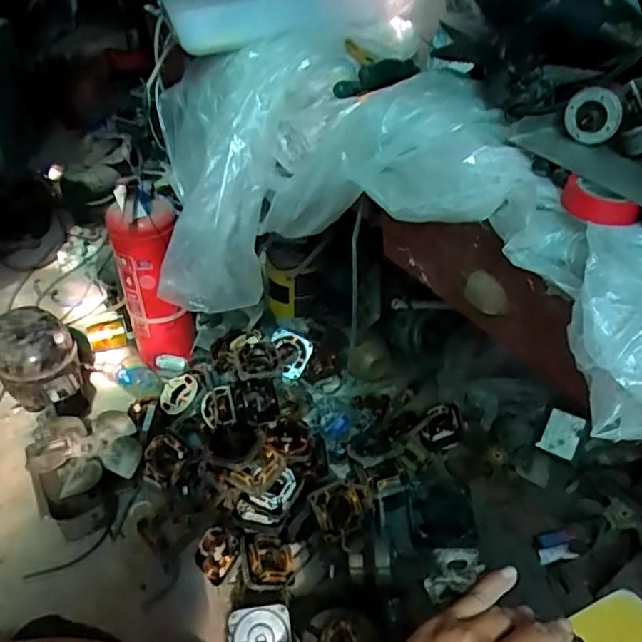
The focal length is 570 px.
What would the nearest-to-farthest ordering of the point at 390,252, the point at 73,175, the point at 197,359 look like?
the point at 390,252 → the point at 197,359 → the point at 73,175

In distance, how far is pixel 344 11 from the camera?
72.0cm

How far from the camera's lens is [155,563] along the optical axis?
36.77 inches

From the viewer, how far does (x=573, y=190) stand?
404 millimetres

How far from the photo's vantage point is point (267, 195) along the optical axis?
69.5cm

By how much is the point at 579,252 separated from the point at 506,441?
0.739 metres

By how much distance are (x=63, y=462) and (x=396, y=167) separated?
779 mm

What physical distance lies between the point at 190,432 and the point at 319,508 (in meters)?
0.306

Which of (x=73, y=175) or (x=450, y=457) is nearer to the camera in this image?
(x=450, y=457)

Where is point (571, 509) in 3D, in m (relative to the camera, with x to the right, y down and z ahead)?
(0.446, 0.336, 1.016)

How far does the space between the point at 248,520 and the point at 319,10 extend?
2.386 feet

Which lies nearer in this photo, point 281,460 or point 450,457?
point 281,460

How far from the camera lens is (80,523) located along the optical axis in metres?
0.911

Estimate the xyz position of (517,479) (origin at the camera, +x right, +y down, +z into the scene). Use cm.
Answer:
(35.8, 28.9, 103.8)

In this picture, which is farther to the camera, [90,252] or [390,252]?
[90,252]

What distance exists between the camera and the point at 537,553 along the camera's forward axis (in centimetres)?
95.1

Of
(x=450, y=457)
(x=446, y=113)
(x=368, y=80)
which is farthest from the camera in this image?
(x=450, y=457)

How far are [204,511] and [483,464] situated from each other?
0.505 meters

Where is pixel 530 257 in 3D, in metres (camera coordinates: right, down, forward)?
(0.154, -0.046, 0.418)

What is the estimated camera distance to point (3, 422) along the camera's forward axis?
3.644ft

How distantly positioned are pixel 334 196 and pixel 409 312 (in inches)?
24.60

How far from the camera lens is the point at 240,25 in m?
0.671

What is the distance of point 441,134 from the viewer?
1.613 feet
